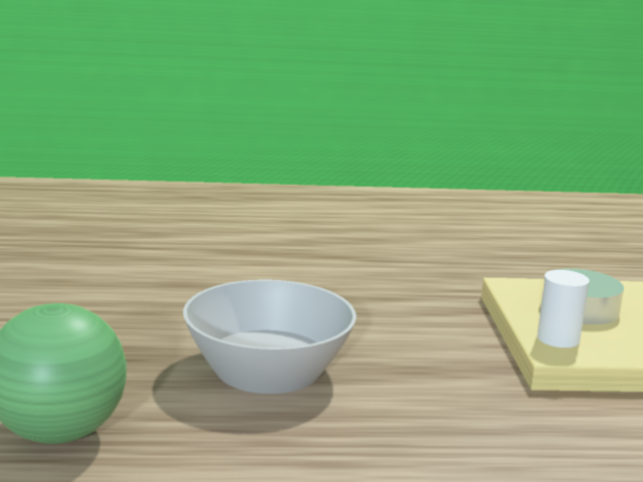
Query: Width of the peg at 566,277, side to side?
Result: 1.4 cm
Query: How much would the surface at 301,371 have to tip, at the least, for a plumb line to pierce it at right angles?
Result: 61 degrees
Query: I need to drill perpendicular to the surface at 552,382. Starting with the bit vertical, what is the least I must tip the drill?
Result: 90 degrees
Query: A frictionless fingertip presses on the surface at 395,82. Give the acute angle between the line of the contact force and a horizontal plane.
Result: 0 degrees
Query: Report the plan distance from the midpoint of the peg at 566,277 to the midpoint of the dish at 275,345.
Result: 9.9 cm
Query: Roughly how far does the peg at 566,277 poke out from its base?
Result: 2.2 cm
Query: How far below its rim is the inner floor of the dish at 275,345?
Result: 1.5 cm
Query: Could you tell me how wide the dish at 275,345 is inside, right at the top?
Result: 5.3 cm
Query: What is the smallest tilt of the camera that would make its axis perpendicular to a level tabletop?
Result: 71 degrees
